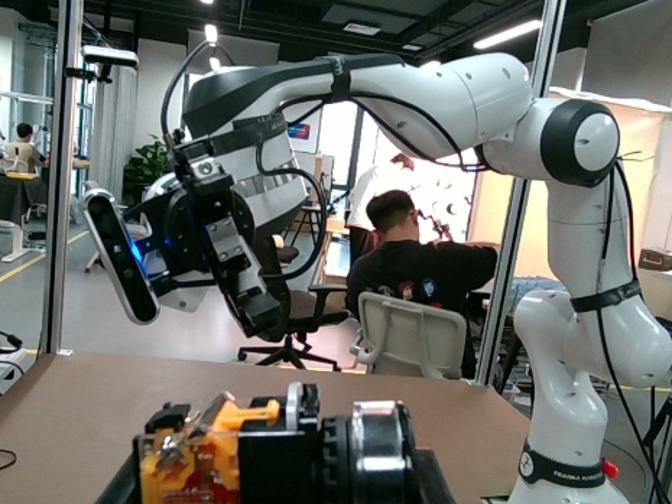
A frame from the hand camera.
The switch located at x=230, y=471 lies at roughly 12.6 centimetres from the camera.
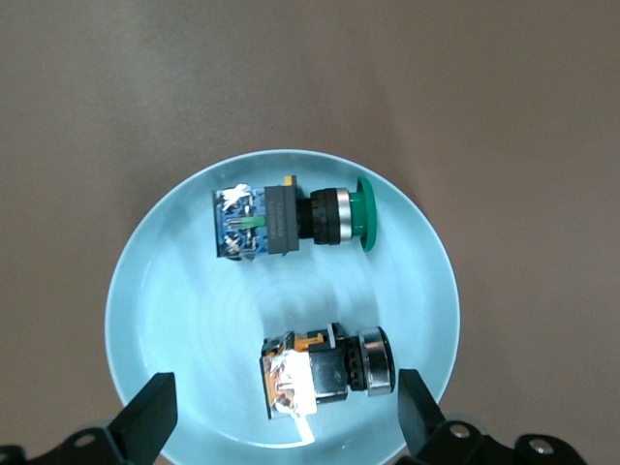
The blue plate located at x=145, y=320 lies at roughly 20.1 centimetres from the camera.
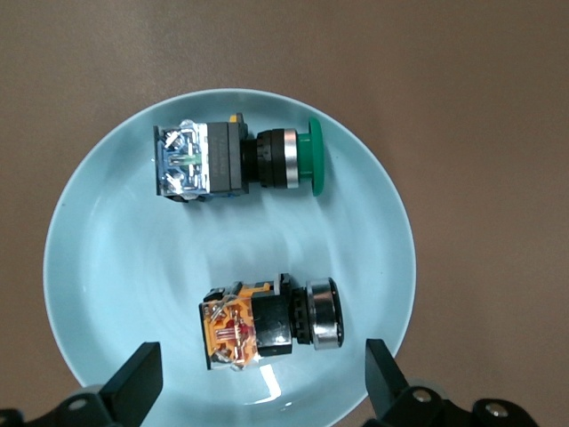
The orange switch located at x=268, y=323 lies at roughly 15.9 centimetres from the camera.
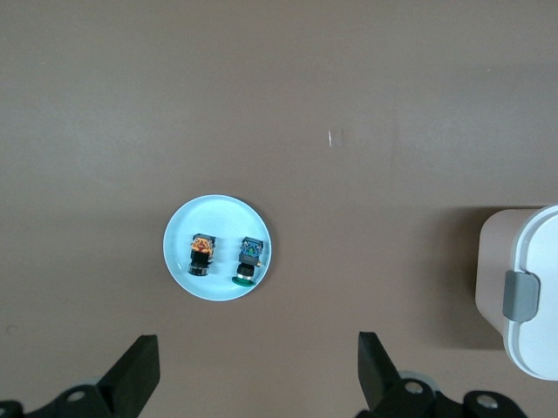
The light blue plate located at x=179, y=228 lies at roughly 58.3 centimetres from the camera.
